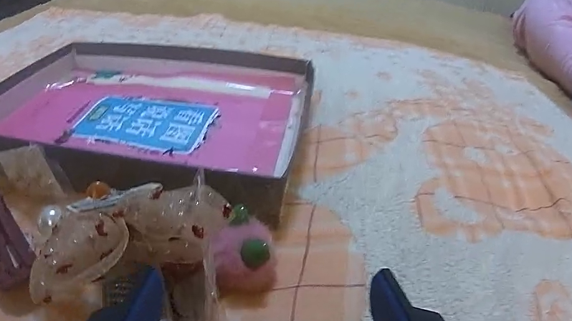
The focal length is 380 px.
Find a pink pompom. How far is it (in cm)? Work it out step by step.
Pixel: (233, 274)
Edge pixels: (238, 225), (250, 291)
Span in pixels = √((250 - 238)² + (291 - 225)²) = 67 px
Actual span ≈ 3.5 cm
Distance = focal length × actual span / span in pixels = 380 × 3.5 / 67 = 19.9 cm
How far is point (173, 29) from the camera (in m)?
0.589
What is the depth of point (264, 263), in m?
0.185
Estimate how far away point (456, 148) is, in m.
0.330
